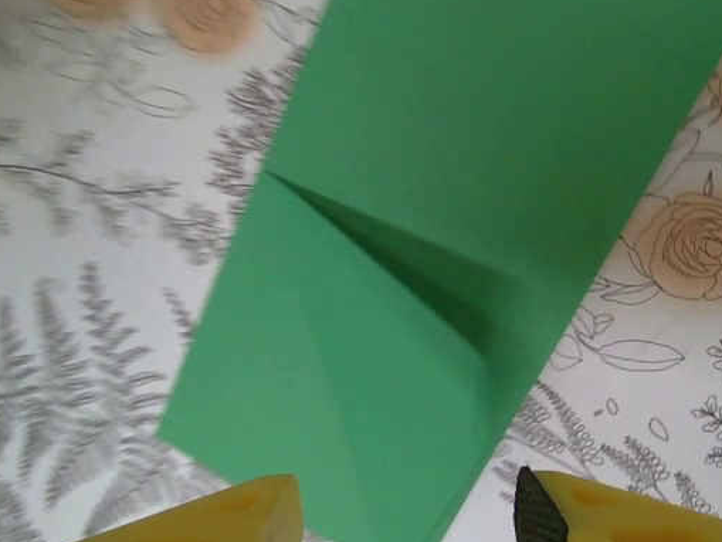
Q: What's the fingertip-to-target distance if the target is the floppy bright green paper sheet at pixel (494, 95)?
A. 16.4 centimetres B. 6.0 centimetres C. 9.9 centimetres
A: C
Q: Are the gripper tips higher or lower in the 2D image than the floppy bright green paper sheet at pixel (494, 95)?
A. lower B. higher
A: A
